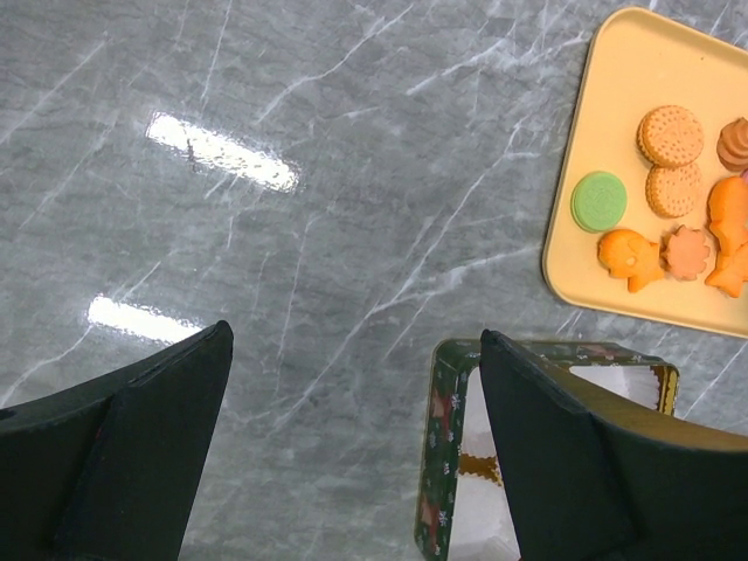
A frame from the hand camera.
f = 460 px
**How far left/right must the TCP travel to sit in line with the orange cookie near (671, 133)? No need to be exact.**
Right: 23 centimeters.

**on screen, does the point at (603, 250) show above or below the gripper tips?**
Above.

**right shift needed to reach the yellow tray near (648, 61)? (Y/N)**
Y.

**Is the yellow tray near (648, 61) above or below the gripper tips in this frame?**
Above.

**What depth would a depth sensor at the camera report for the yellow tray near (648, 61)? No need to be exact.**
35 centimeters.

